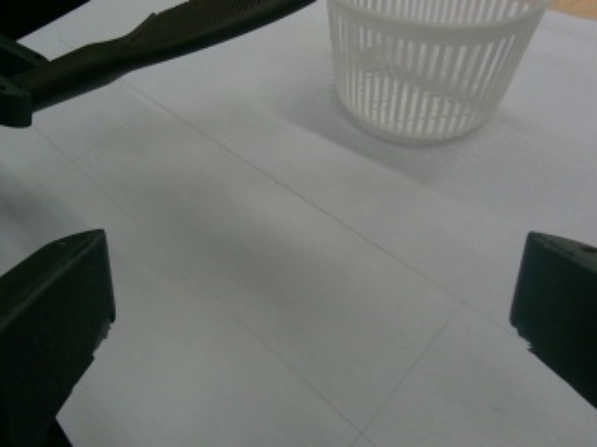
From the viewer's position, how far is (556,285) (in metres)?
0.08

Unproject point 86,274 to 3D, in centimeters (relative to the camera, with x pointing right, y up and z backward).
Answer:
(-4.1, -1.0, -7.6)

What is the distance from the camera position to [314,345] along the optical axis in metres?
0.23

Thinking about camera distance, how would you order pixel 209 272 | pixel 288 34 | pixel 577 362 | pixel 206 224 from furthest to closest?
pixel 288 34, pixel 206 224, pixel 209 272, pixel 577 362

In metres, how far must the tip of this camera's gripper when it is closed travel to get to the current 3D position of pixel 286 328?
0.14

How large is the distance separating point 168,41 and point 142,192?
0.17 m

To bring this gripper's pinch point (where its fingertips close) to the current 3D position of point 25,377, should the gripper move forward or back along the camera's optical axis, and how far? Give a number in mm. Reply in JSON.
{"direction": "back", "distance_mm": 55}

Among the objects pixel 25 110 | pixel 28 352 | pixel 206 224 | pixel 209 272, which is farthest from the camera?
pixel 206 224

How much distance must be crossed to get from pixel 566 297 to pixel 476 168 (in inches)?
8.77

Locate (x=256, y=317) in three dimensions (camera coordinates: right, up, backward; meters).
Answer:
(-0.025, -0.056, -0.241)

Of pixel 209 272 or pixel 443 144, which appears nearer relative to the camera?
pixel 209 272

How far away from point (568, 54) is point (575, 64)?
1.3cm

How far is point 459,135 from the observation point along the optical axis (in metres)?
0.30

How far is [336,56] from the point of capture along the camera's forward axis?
0.30 m

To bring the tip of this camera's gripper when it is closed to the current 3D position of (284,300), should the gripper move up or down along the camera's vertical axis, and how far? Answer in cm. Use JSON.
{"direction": "down", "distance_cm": 4.0}

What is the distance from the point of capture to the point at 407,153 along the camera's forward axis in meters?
0.30

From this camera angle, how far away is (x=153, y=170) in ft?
1.05

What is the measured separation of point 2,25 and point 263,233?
3.565 ft

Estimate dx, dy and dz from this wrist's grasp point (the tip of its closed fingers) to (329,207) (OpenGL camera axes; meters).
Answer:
(0.019, 0.017, -0.168)

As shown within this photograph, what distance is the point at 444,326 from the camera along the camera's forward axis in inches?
8.98

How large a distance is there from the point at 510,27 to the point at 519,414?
20.1 centimetres

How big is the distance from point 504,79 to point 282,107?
16.5cm

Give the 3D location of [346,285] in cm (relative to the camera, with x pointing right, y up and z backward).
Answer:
(2.8, -3.8, -24.7)

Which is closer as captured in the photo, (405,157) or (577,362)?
(577,362)

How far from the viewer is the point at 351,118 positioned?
32.8cm

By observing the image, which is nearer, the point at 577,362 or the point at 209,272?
the point at 577,362

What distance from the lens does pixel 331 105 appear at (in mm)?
340
